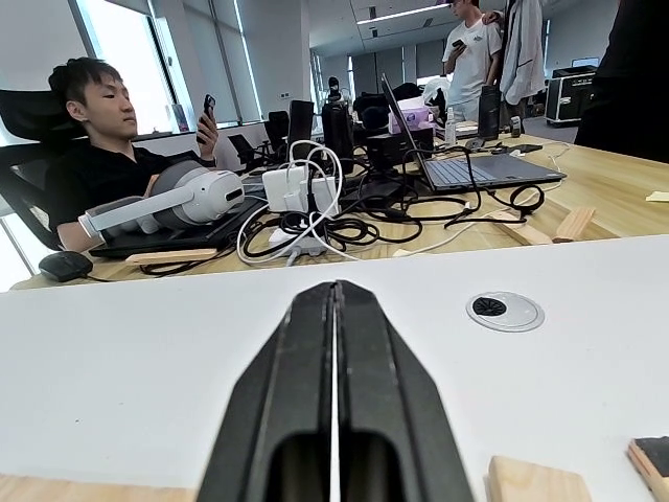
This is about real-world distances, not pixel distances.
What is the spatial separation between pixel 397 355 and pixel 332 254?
15.18 inches

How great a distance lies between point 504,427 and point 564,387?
0.170 feet

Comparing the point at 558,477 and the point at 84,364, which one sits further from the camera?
the point at 84,364

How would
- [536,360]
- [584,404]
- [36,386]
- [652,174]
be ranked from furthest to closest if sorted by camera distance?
[652,174] → [36,386] → [536,360] → [584,404]

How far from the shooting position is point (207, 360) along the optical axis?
27.0 cm

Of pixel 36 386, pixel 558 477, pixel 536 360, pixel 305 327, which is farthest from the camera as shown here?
pixel 36 386

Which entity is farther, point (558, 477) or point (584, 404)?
point (584, 404)

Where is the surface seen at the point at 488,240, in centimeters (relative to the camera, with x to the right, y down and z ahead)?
(20.5, -3.8, 42.2)

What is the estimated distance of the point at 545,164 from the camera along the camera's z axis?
0.744 meters

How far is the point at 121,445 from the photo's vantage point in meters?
0.206

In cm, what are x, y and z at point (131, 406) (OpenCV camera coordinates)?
(-15.1, 10.2, 23.7)

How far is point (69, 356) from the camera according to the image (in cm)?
30.8

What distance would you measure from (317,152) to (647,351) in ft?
1.530

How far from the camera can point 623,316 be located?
0.242 m

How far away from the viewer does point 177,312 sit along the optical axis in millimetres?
353

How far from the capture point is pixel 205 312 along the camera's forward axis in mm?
344

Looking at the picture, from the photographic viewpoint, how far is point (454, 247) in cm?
41.9

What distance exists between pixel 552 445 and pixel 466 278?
17.9cm

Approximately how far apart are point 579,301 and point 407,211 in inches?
13.80

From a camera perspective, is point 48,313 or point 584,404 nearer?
point 584,404

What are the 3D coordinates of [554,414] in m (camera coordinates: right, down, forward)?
(0.125, 0.083, 0.180)

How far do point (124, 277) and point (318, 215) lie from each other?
0.317m

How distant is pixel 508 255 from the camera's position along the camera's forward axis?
354 millimetres
